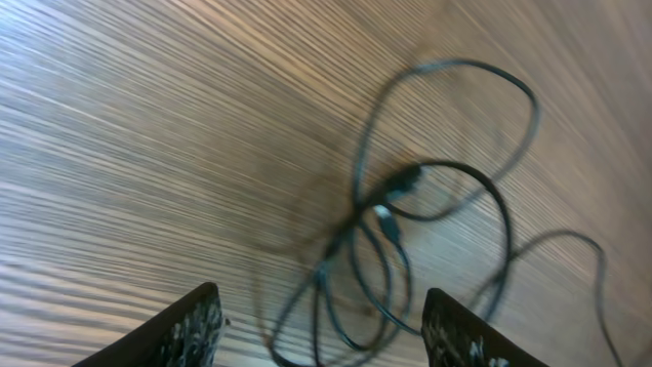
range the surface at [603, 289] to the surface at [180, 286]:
46.7 cm
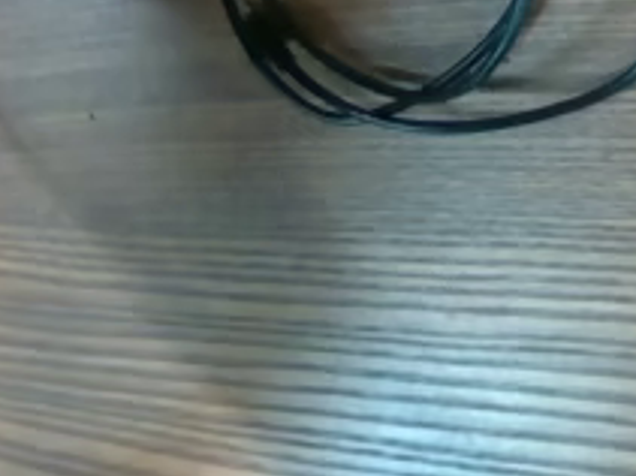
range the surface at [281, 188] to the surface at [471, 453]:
10.7 cm
